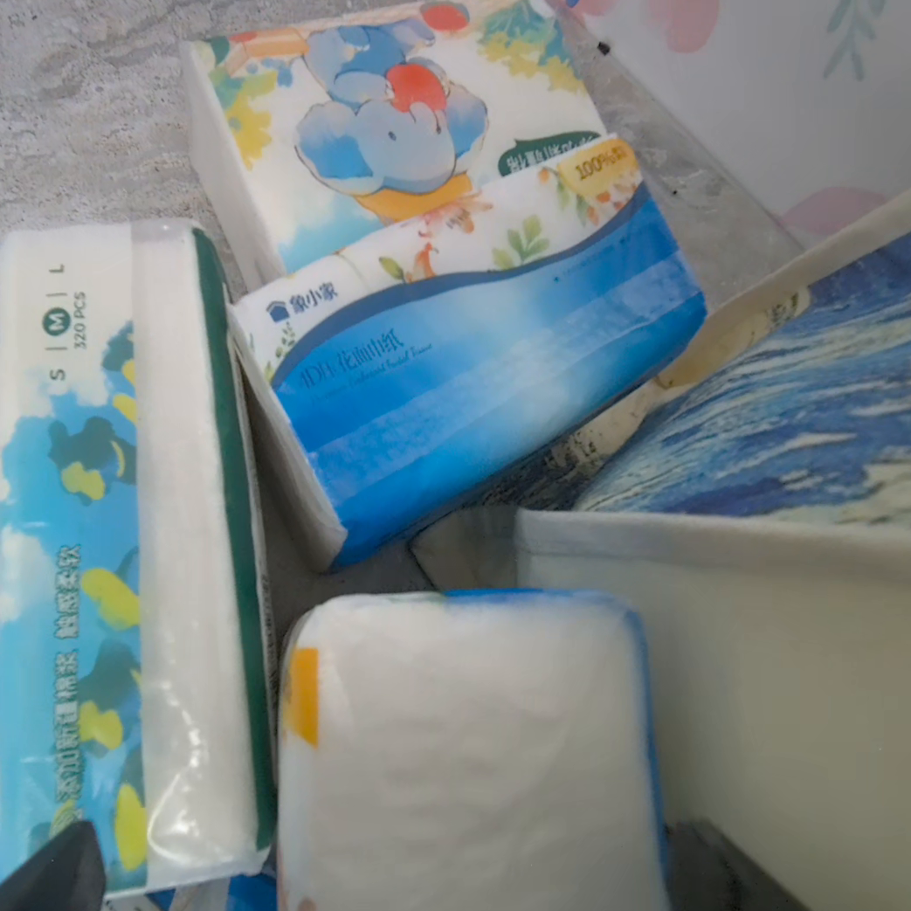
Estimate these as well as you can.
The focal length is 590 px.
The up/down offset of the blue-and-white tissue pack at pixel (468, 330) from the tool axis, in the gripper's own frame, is 6.0 cm up.
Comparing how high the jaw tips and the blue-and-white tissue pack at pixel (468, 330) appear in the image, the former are lower.
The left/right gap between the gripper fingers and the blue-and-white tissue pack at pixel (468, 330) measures 1.7 cm right.
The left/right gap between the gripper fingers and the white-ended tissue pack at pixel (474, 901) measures 1.1 cm right.
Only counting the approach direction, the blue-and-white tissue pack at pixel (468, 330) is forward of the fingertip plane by 10.4 cm.
